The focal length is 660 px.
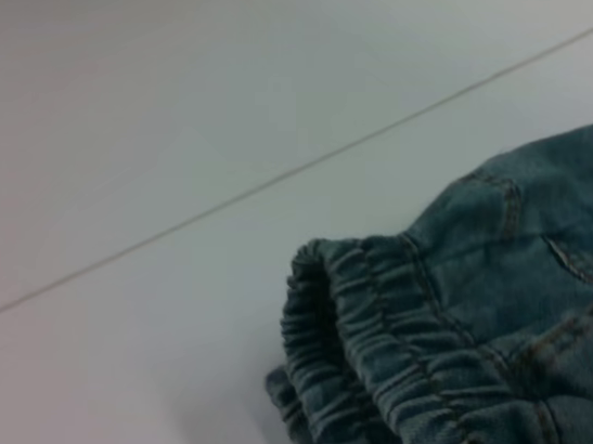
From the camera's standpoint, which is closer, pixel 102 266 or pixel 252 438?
pixel 252 438

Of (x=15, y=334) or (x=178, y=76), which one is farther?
(x=178, y=76)

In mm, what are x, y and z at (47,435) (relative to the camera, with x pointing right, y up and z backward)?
(-117, -100, -312)

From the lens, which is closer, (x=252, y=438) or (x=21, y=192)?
(x=252, y=438)

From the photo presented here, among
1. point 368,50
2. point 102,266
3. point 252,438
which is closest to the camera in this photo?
point 252,438

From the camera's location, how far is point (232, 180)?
0.42m

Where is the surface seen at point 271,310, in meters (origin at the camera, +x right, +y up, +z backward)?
(-0.013, -0.047, -0.349)

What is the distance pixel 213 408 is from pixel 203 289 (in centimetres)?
7.8

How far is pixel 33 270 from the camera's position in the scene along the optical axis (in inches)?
15.21

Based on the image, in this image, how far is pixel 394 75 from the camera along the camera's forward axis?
493 millimetres

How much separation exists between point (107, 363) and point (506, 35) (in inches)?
15.10

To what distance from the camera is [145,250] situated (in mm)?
395

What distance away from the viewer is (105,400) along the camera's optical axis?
321mm

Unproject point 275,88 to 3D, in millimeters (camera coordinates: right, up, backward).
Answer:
(-16, 102, -502)

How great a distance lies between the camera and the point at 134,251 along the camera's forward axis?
1.297 feet

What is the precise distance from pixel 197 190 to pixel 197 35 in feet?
0.78

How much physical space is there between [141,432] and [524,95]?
0.33m

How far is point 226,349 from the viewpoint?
1.087 ft

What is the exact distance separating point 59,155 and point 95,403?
218 millimetres

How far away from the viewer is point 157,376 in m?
0.33

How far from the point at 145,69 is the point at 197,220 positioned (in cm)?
20.7

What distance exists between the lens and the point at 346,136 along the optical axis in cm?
44.1

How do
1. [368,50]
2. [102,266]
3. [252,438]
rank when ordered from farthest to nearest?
[368,50]
[102,266]
[252,438]
